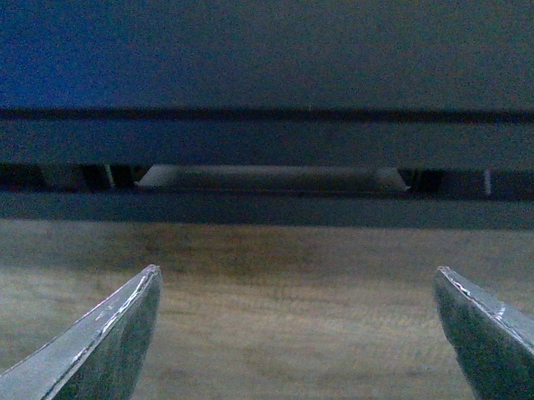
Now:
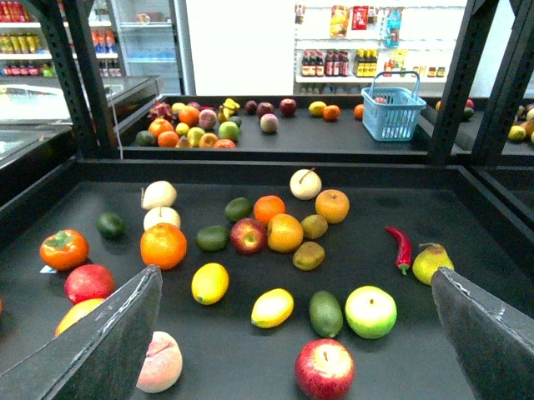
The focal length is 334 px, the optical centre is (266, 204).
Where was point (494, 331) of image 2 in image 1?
on the gripper
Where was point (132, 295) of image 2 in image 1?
on the gripper
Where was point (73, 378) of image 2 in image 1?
on the gripper
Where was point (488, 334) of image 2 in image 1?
on the gripper
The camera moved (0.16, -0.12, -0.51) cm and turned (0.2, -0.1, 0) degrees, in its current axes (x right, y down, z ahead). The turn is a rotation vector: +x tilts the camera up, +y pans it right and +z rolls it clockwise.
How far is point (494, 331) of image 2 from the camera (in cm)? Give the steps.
Match in image 1: it moves with the camera, so can't triangulate
Depth ≈ 7.5 cm
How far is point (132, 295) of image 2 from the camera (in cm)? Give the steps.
Match in image 1: it moves with the camera, so can't triangulate
Depth ≈ 8.3 cm
